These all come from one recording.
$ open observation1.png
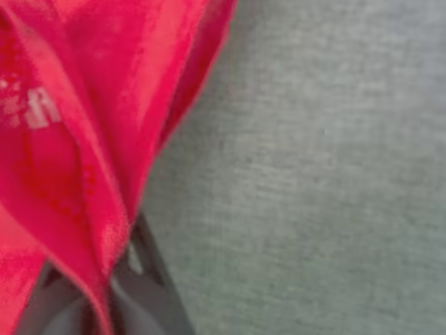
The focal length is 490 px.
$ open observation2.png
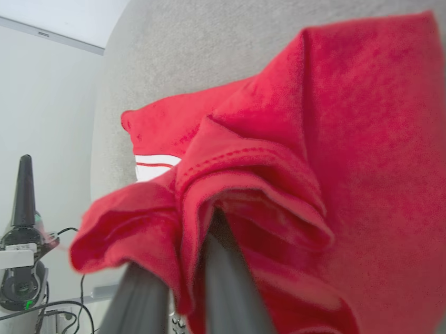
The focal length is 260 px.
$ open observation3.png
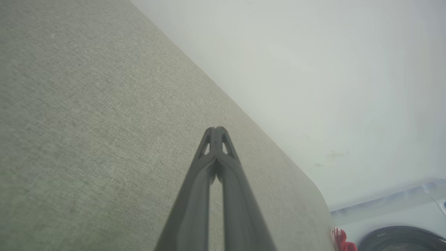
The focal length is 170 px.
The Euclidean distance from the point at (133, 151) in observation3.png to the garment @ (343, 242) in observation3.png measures 586 mm.
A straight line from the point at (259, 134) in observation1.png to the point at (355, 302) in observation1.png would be 47 mm long.
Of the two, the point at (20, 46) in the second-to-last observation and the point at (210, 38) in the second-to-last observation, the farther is the point at (20, 46) in the second-to-last observation.
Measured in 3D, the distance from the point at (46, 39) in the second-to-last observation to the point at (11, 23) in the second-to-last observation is 132 mm.
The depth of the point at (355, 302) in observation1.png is 128 mm.
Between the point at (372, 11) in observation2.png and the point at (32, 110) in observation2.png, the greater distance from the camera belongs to the point at (32, 110) in observation2.png.
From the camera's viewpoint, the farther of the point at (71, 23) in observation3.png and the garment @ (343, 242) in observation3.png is the garment @ (343, 242) in observation3.png.
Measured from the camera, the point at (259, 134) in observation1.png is 130 mm away.
